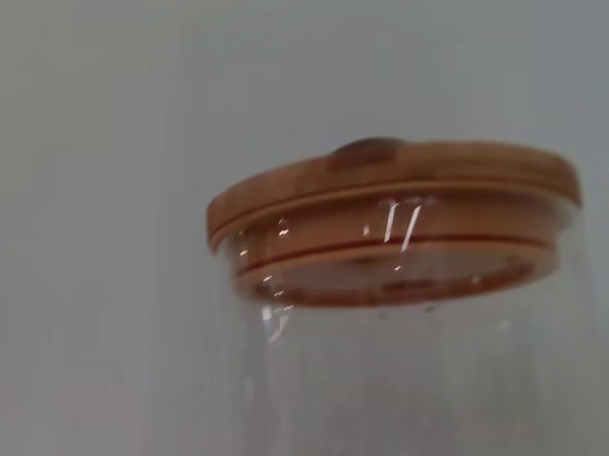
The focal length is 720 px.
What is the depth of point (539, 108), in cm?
37.4
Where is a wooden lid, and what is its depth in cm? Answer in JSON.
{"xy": [392, 198], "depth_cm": 24.3}
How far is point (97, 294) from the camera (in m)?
0.60
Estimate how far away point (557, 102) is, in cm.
36.9
